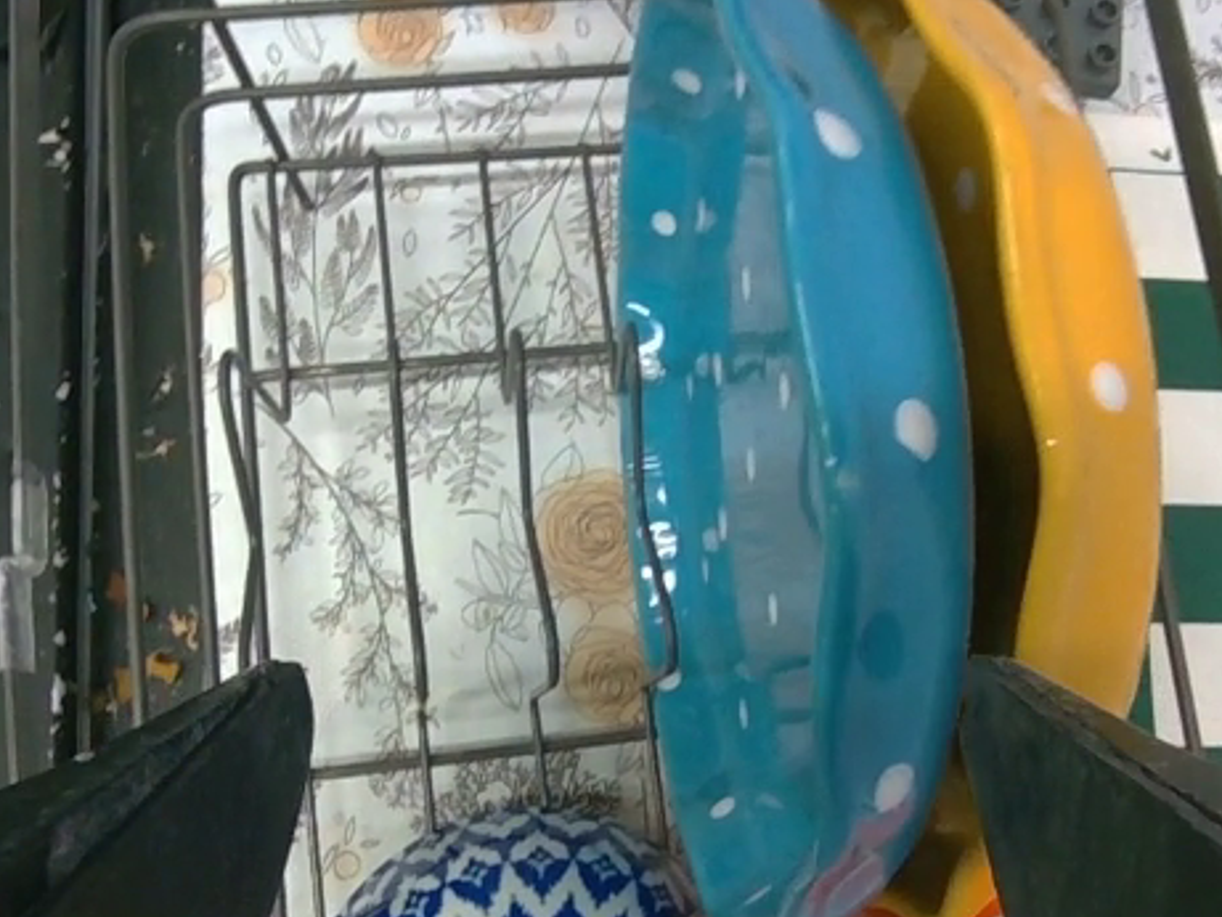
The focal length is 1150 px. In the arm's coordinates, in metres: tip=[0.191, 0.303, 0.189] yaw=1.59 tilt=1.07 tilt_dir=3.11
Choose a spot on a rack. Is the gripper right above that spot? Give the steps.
Rack: at (287, 184)
Where the gripper would land: (586, 725)
Error right in the image ≈ -0.091 m
Error up in the image ≈ 0.163 m
Image right, in the arm's axes = (cos(yaw), sin(yaw)) = (cos(1.59), sin(1.59)) = (-0.019, 1.000)
Image up, in the arm's axes = (-sin(yaw), cos(yaw)) = (-1.000, -0.019)
Move = error right · image right + error up · image up = -0.091 · (-0.019, 1.000) + 0.163 · (-1.000, -0.019) = (-0.161, -0.094) m
New position = tip + move = (0.191, 0.303) + (-0.161, -0.094) = (0.030, 0.209) m
Length of the move = √((-0.161)² + (-0.094)²) = 0.186 m
Lined up (within 0.02 m)? 0.186 ≥ 0.02, so no
